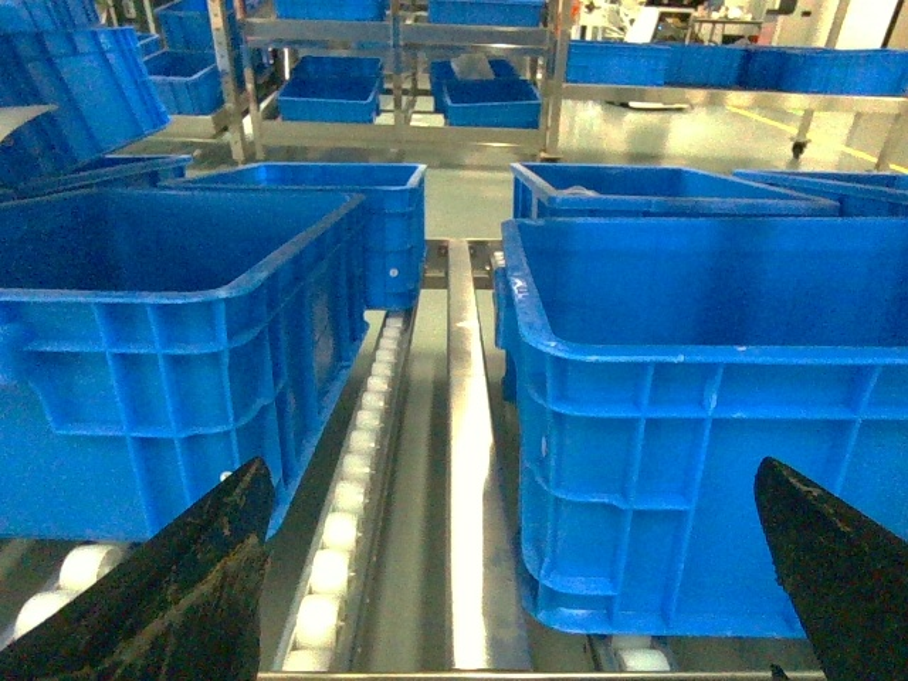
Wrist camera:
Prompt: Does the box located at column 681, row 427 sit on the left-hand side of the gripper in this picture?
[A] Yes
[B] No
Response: [B] No

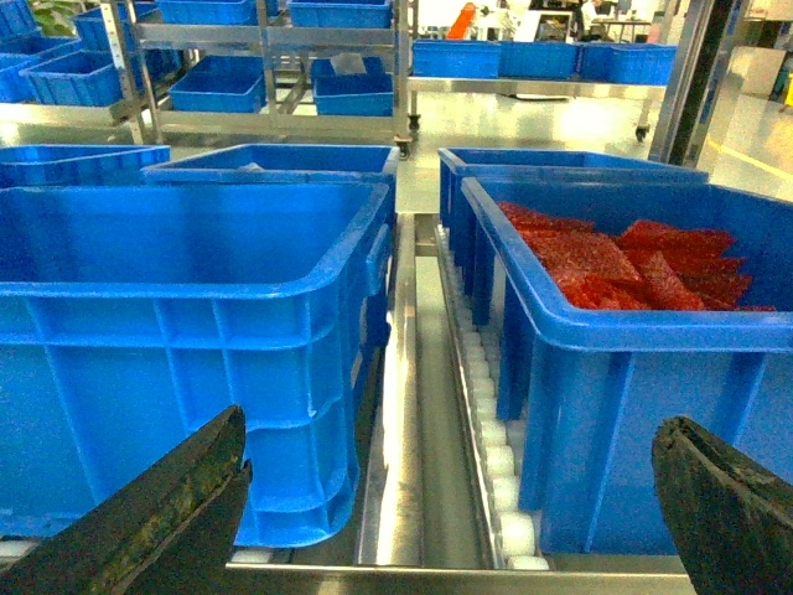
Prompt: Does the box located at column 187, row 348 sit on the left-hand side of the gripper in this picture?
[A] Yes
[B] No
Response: [A] Yes

